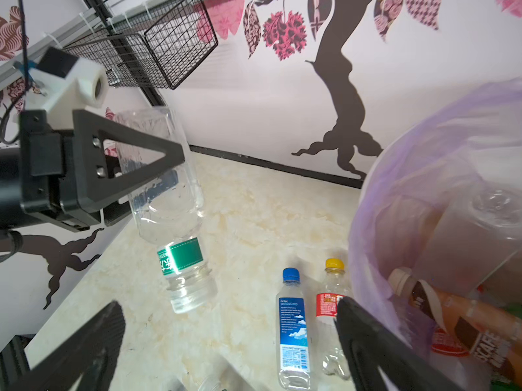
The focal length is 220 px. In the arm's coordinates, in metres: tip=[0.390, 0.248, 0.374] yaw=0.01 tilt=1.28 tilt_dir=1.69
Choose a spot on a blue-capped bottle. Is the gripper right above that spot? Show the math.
Blue-capped bottle: at (293, 356)
Going straight down, the gripper lands at: (307, 389)
Gap right in the image ≈ -0.006 m
Gap up in the image ≈ 0.031 m
Image right, in the arm's axes = (cos(yaw), sin(yaw)) = (cos(0.01), sin(0.01)) = (1.000, 0.010)
Image up, in the arm's axes = (-sin(yaw), cos(yaw)) = (-0.010, 1.000)
Move = gap right * image right + gap up * image up = -0.006 * (1.000, 0.010) + 0.031 * (-0.010, 1.000) = (-0.006, 0.031) m
New position = tip + move = (0.390, 0.248) + (-0.006, 0.031) = (0.384, 0.279) m
Distance to move = sqrt((-0.006)^2 + 0.031^2) = 0.032 m
Lined up (within 0.02 m)? 0.032 >= 0.02, so no
